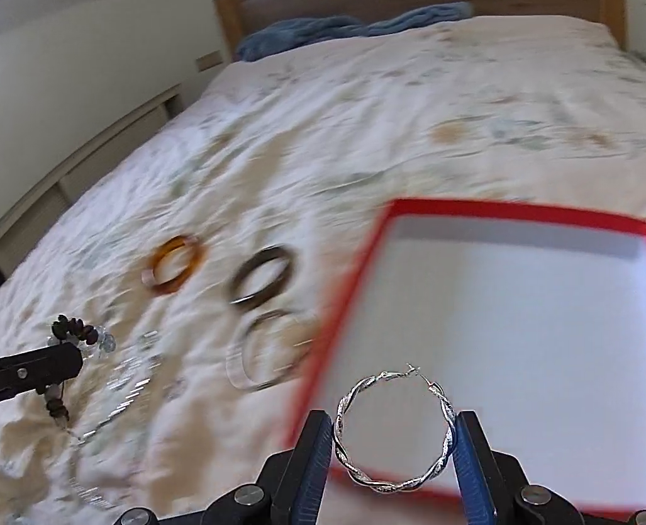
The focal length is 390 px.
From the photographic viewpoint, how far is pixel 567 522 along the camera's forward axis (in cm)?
5.1

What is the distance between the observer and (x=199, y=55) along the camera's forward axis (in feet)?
6.249

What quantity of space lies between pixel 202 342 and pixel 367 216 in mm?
188

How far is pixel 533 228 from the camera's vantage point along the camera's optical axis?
0.257m

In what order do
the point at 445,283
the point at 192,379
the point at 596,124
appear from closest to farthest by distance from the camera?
the point at 445,283, the point at 192,379, the point at 596,124

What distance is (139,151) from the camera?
46.05 inches

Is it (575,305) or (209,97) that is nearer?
(575,305)

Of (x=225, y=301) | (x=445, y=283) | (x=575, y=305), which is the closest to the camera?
(x=575, y=305)

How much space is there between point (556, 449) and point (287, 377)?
17.7 centimetres

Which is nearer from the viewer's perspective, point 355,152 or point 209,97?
point 355,152

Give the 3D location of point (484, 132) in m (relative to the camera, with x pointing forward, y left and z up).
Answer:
(0.462, -0.204, 0.179)

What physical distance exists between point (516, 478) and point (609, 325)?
7.37 inches

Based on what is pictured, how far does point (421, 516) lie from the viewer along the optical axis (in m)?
0.157

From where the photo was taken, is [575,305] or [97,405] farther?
[97,405]

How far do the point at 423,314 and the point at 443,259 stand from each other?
0.054m

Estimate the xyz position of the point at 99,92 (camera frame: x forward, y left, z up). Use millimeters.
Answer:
(1563, 1130, 870)

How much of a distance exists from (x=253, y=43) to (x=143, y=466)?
1.530m

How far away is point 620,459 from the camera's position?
0.137 m

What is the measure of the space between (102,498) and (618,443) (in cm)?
34.9

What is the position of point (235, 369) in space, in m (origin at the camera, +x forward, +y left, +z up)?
(0.281, 0.068, -0.078)

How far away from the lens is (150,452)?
23.6cm

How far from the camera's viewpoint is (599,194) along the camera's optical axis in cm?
28.9

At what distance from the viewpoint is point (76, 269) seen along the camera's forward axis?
0.503 m
